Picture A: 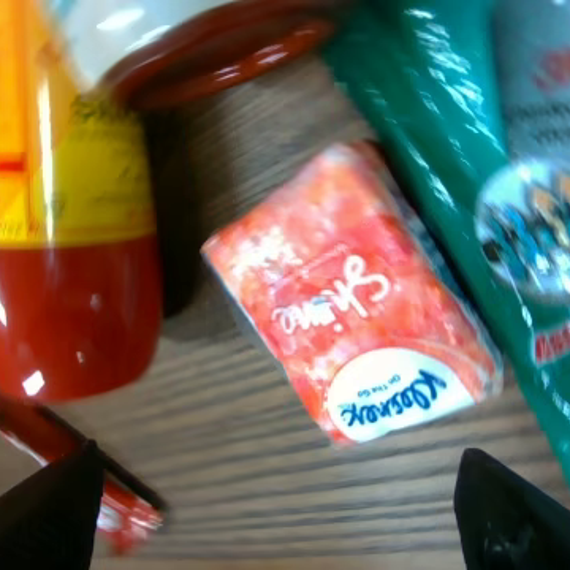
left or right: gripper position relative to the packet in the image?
left
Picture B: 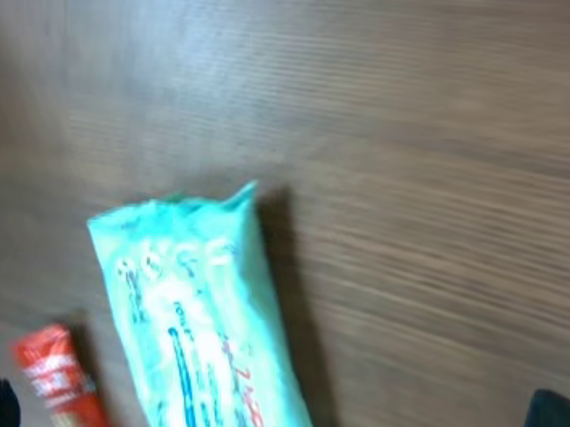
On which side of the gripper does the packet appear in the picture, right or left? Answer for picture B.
left
